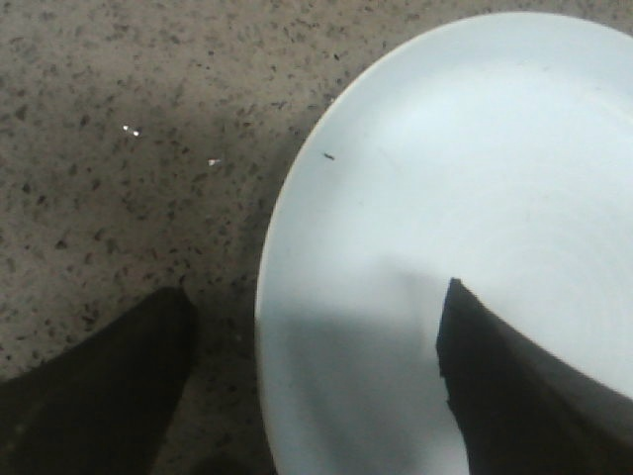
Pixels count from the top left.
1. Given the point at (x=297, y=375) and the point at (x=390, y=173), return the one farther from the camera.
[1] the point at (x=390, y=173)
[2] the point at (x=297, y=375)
1
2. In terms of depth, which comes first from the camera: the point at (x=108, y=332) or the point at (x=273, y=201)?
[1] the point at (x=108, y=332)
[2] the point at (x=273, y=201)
1
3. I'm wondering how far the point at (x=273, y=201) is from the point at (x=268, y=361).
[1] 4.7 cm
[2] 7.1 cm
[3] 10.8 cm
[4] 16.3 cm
1
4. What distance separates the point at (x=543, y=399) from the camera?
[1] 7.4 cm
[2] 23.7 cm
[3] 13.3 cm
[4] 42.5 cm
1
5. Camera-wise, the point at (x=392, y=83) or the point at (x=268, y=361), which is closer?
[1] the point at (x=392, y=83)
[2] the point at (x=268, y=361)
2
